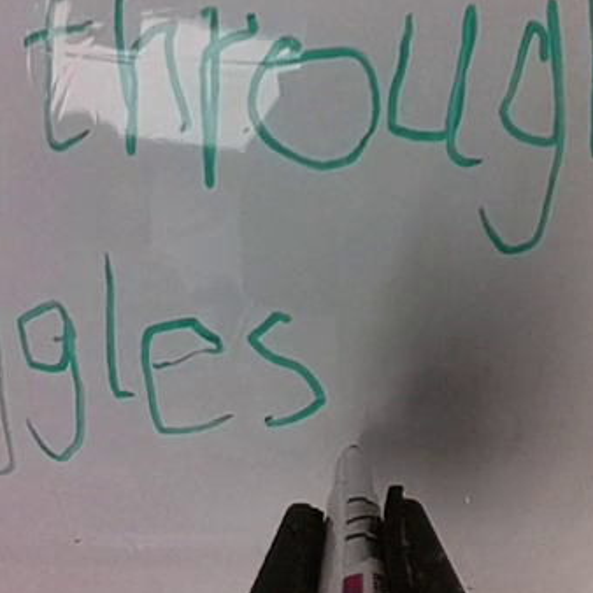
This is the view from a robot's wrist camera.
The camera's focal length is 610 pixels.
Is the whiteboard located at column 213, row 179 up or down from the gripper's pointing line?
Shift up.
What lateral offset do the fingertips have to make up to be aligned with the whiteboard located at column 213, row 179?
Maybe 3.5 cm to the left.
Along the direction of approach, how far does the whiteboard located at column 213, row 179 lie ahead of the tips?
The whiteboard located at column 213, row 179: 6.9 cm.
